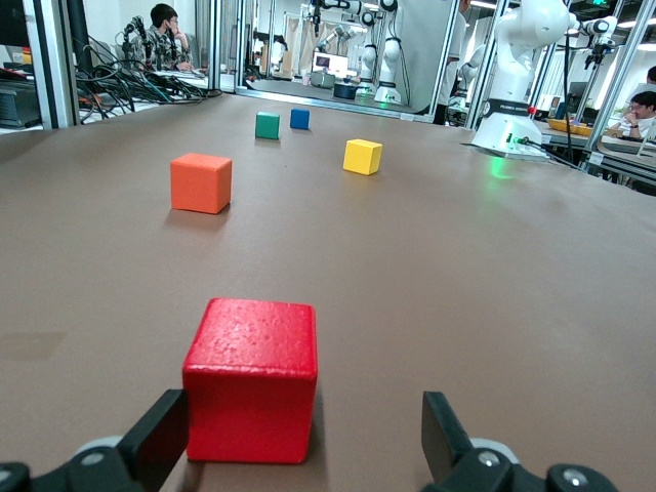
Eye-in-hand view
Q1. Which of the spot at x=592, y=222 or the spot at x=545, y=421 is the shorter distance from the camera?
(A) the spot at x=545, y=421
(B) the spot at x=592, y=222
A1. A

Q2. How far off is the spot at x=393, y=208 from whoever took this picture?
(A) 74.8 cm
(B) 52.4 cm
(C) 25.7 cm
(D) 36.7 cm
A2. B

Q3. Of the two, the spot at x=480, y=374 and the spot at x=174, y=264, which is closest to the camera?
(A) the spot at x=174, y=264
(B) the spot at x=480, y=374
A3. B

